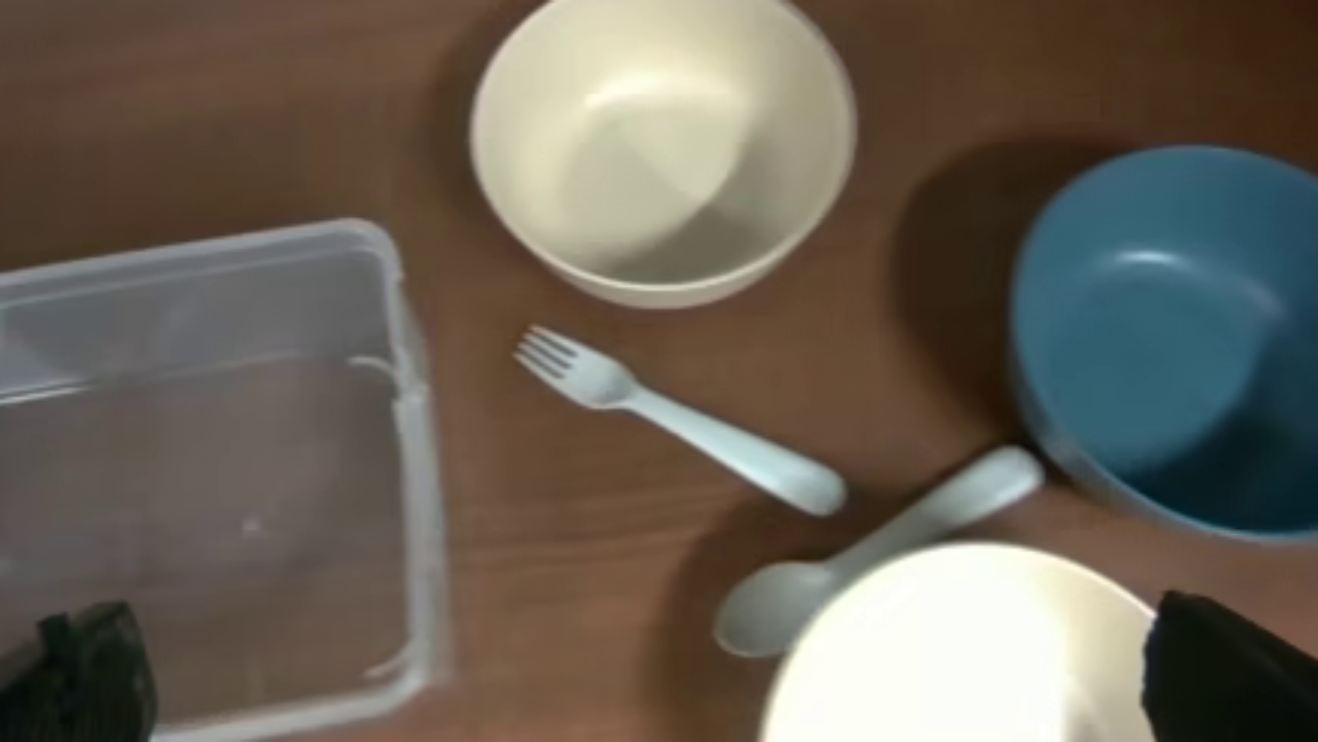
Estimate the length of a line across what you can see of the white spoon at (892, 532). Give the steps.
Actual size ≈ 15.8 cm
Edge pixels: (719, 643), (1023, 449)
Size in the image = √((1023 - 719)² + (643 - 449)²) = 361 px
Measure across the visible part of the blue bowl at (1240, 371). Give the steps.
Actual size ≈ 16.3 cm
Edge pixels: (1237, 152), (1237, 534)
Size in the image = 534 - 152 = 382 px
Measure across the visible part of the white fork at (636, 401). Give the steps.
Actual size ≈ 16.3 cm
Edge pixels: (522, 345), (842, 504)
Size in the image = √((842 - 522)² + (504 - 345)²) = 357 px
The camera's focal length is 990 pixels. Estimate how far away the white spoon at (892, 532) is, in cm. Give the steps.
Distance from the camera = focal length × actual size / size in the image = 990 × 15.8 / 361 = 43.3 cm
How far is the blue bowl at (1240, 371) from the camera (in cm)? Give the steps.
Distance from the camera = focal length × actual size / size in the image = 990 × 16.3 / 382 = 42.2 cm
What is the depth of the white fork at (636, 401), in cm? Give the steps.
Distance from the camera = focal length × actual size / size in the image = 990 × 16.3 / 357 = 45.2 cm
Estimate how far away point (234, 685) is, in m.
0.419
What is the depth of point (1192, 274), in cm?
46.1
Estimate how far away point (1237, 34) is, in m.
0.525
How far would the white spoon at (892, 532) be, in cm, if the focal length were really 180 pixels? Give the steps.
Distance from the camera = focal length × actual size / size in the image = 180 × 15.8 / 361 = 7.9 cm
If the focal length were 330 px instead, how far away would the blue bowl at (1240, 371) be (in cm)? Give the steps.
Distance from the camera = focal length × actual size / size in the image = 330 × 16.3 / 382 = 14.1 cm
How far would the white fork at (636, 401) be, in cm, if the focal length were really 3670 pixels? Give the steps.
Distance from the camera = focal length × actual size / size in the image = 3670 × 16.3 / 357 = 167.6 cm
